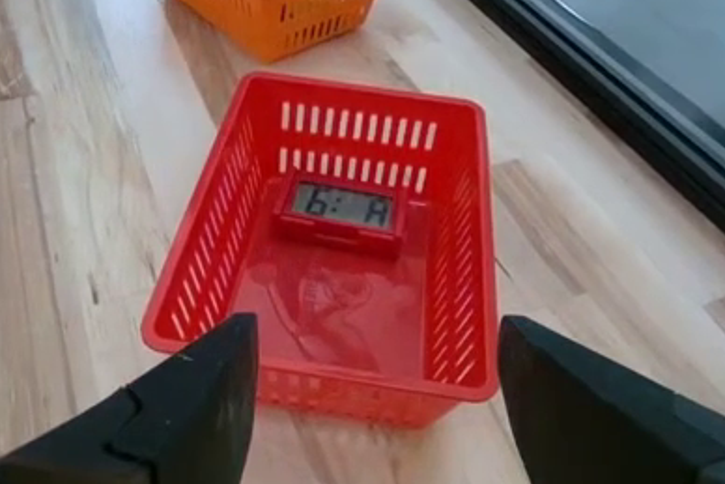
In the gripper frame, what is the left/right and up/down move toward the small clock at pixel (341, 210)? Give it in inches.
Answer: left 0.1 in, then down 1.4 in
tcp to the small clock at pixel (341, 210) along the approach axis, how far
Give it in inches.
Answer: 7.1 in
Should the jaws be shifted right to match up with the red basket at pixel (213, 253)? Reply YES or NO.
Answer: NO
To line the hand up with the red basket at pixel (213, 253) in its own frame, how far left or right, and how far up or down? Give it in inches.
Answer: left 2.1 in, then down 1.4 in
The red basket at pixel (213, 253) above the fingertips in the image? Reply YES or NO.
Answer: YES
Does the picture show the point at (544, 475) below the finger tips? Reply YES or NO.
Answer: YES
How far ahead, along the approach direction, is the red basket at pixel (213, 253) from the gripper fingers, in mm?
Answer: 130 mm
